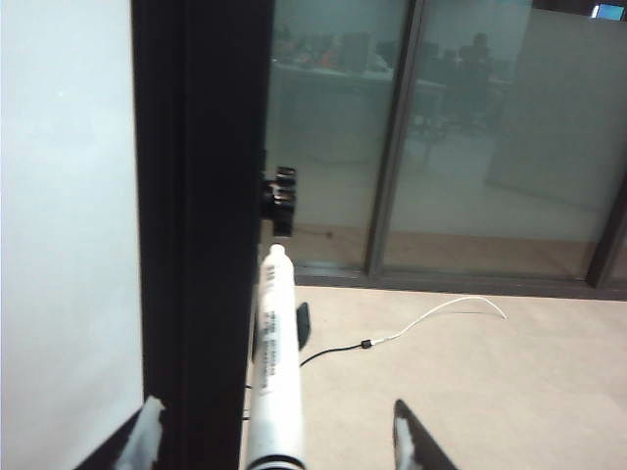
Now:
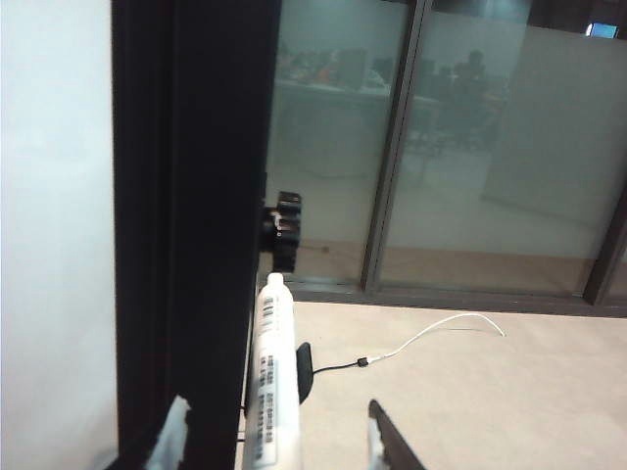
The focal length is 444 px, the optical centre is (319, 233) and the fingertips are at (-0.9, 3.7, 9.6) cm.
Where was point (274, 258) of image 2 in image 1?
[274, 225]
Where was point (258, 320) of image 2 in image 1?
[261, 284]
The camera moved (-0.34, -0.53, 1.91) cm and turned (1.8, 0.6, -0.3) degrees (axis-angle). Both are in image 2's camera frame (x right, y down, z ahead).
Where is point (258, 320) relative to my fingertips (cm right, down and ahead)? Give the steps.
Match in image 1: (261, 284)
Lens distortion: small
Without the rotation = (261, 284) rotated by (-1.8, -0.6, 0.3) degrees = (256, 298)
Disparity in y = 298 − 320 = -22 px
Pixels from centre = 298 − 233 = 65 px
Depth = (focal length × move down − pixels from centre × move ahead) ÷ disparity = (444 × (-0.53) − 65 × 1.91) ÷ (-22) = (-235.32 − 124.15) ÷ (-22) = -359.47 ÷ (-22) = 16.3 cm
Right of the camera = (x − centre x) × depth ÷ focal length = (258 − 319) × 16.3 ÷ 444 = -2.2 cm
Down from the camera = (y − centre y) × depth ÷ focal length = (320 − 233) × 16.3 ÷ 444 = 3.2 cm
From the fingertips = (right, down, depth) − fingertips = (-2.2, 3.2, 16.3) − (-0.9, 3.7, 9.6) = (-1.3, -0.5, 6.7) cm
Between the fingers? no
